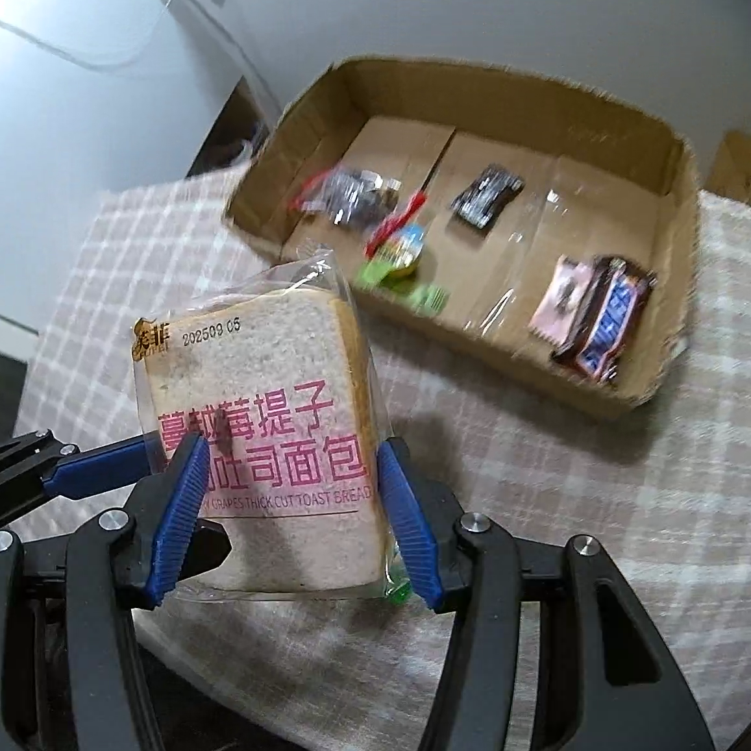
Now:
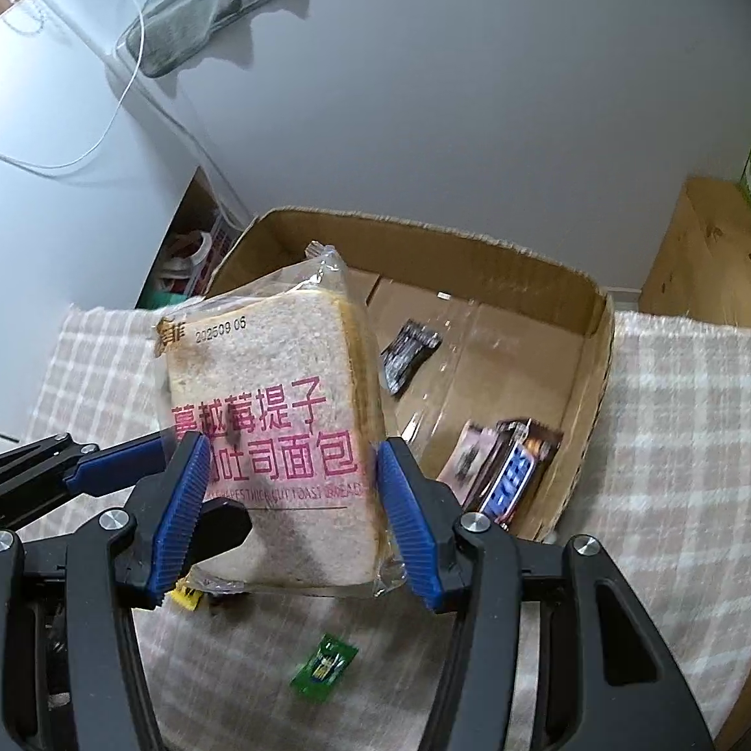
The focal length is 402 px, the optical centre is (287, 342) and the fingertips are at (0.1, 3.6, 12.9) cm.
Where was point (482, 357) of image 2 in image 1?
[567, 202]
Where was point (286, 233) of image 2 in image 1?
[359, 85]
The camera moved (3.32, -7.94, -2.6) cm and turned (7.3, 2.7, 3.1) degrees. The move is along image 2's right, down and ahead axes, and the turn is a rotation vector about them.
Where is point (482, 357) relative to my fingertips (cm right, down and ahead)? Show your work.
In image 1: (567, 202)
Lens distortion: too large to triangulate
Estimated depth ≈ 23.4 cm
Right of the camera ≈ 12.4 cm
Down from the camera ≈ 1.0 cm
From the fingertips = (right, down, depth) − fingertips = (12.4, 1.0, 23.4) − (0.1, 3.6, 12.9) = (12.3, -2.6, 10.5) cm
Is that point where the fingertips would close? no
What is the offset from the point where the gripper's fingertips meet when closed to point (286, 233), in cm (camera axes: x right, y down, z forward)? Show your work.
In image 1: (359, 85)
Lens distortion: too large to triangulate
Estimated depth ≈ 31.2 cm
Right of the camera = (x − centre x) × depth / focal length = (286 − 287) × 31.2 / 402 = -0.1 cm
Down from the camera = (y − centre y) × depth / focal length = (233 − 342) × 31.2 / 402 = -8.5 cm
From the fingertips = (right, down, depth) − fingertips = (-0.1, -8.5, 31.2) − (0.1, 3.6, 12.9) = (-0.2, -12.1, 18.3) cm
Is that point where the fingertips would close? no
